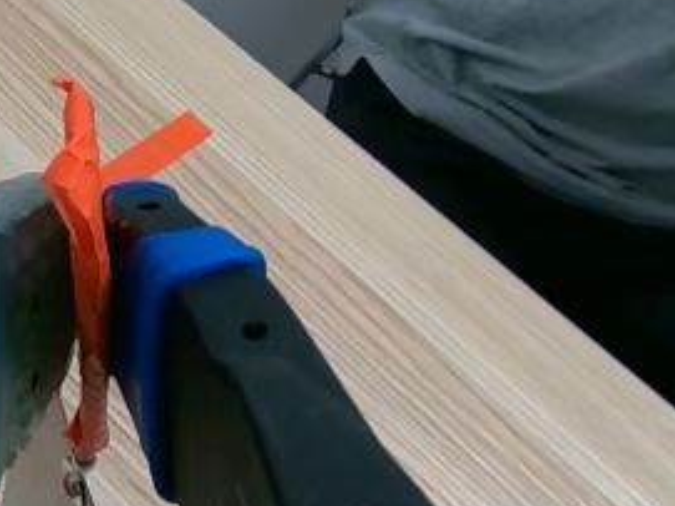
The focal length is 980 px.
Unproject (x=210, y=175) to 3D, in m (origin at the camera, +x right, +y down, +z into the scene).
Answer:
(-0.068, -0.041, 0.517)

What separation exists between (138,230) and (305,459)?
0.044 metres

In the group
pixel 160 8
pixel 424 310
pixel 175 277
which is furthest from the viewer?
pixel 160 8

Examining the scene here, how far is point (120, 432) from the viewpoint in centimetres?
42.0

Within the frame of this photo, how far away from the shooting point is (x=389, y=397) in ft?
1.586

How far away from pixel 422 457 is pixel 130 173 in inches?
7.87

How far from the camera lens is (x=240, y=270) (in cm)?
10.2

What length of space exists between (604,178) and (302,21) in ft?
1.590

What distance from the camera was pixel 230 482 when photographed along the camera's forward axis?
3.28 inches

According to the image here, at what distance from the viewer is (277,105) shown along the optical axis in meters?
0.562

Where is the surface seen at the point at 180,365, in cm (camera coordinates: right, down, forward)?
(-1.6, 1.1, 9.9)

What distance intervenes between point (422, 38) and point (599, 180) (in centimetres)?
17.9

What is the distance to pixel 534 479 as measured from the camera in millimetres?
488

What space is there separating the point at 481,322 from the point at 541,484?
0.087 m

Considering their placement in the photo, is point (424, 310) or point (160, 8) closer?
point (424, 310)

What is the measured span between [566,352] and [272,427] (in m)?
0.480

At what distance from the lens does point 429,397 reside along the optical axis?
19.37 inches

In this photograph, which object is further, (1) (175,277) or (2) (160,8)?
(2) (160,8)

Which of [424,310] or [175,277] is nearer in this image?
[175,277]

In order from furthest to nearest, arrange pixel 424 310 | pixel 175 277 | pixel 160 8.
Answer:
pixel 160 8
pixel 424 310
pixel 175 277

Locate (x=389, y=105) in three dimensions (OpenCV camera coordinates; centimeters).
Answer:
(4.2, -12.4, 83.0)

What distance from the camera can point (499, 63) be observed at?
782 mm

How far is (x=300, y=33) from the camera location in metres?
1.174
